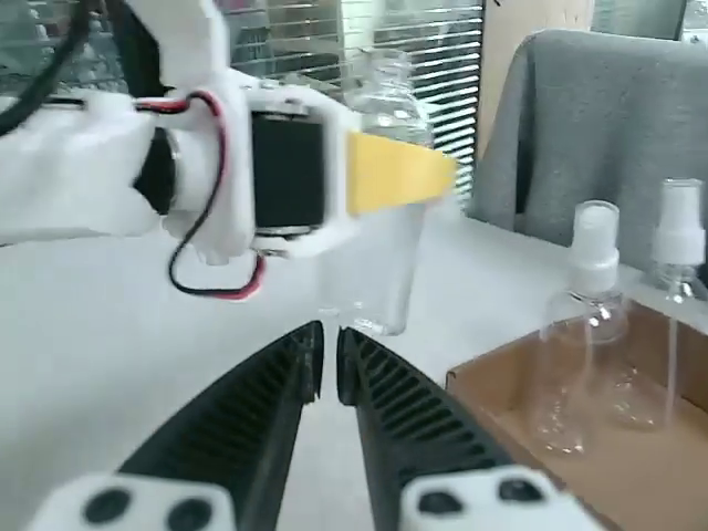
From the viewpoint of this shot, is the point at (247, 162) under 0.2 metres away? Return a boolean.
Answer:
true
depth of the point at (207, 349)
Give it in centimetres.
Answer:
approx. 38.7 centimetres
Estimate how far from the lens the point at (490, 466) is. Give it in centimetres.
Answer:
approx. 8.4 centimetres
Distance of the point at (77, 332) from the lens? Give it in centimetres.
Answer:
approx. 41.3 centimetres
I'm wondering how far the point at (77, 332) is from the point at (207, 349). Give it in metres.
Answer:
approx. 0.118 metres
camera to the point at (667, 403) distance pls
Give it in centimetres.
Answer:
approx. 29.0 centimetres
